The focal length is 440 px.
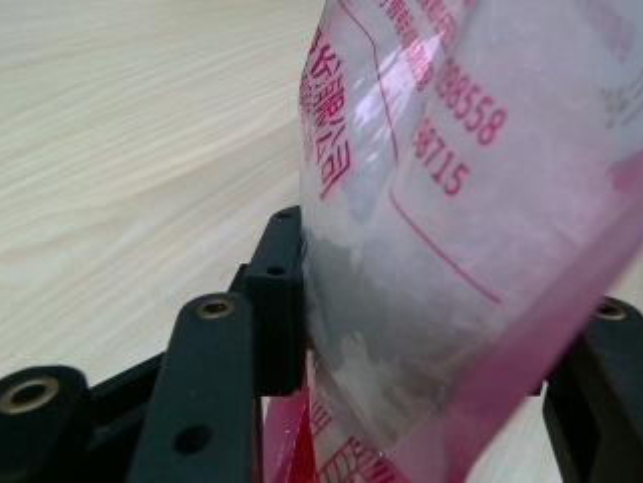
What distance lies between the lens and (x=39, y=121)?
0.890ft

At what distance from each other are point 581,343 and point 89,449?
0.072 m

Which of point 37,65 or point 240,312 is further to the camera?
point 37,65

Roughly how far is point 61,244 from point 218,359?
0.177 m

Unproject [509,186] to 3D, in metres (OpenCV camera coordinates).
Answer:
(0.024, -0.007, 0.053)

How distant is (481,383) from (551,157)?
33 mm

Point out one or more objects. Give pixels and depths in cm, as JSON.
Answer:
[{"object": "bag", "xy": [453, 250], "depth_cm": 5.8}]

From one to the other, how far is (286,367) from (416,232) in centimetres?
3.8

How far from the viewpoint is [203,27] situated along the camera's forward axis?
40.6 cm

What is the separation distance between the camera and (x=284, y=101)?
0.324m

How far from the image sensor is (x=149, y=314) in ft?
0.608

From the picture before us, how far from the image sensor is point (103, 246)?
208 mm

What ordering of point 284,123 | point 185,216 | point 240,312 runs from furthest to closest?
point 284,123 → point 185,216 → point 240,312

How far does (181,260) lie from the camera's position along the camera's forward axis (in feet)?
0.679

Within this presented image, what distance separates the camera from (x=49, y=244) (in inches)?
8.10

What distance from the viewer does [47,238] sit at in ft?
0.682

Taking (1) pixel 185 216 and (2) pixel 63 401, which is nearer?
(2) pixel 63 401

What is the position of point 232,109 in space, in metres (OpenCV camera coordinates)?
(-0.061, -0.091, 0.307)
